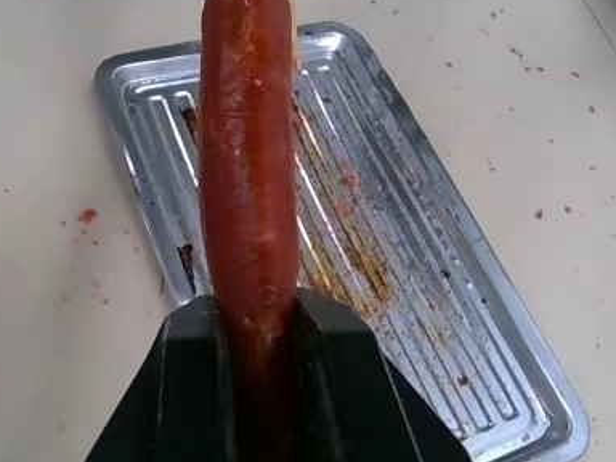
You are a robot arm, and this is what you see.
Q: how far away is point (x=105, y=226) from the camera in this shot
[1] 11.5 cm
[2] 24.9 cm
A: 2
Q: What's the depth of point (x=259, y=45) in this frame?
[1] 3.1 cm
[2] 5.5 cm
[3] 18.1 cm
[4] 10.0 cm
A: 4
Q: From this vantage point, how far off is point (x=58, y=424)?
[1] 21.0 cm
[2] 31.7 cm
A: 1
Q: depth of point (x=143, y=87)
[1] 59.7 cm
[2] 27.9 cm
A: 2
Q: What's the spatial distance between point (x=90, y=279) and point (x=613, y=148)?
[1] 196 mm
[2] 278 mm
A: 2
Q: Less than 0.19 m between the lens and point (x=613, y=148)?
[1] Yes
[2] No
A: 2
